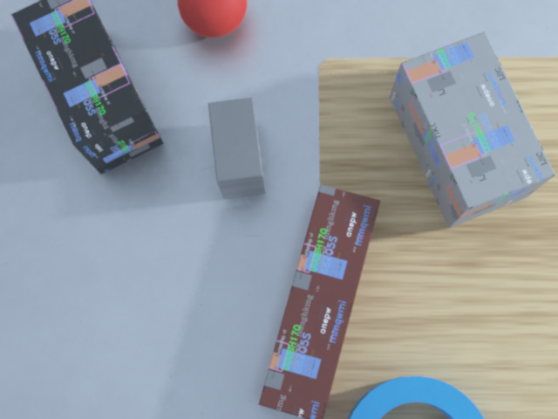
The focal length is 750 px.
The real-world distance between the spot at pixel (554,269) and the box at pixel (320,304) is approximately 203 mm.
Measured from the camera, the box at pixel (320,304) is 586 mm away.
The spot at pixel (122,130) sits 591 mm from the camera.
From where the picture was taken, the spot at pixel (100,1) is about 691 mm away.
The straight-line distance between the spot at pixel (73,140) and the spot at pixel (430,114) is 274 mm.
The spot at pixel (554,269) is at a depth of 627 mm.
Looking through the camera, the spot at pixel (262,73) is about 672 mm away.
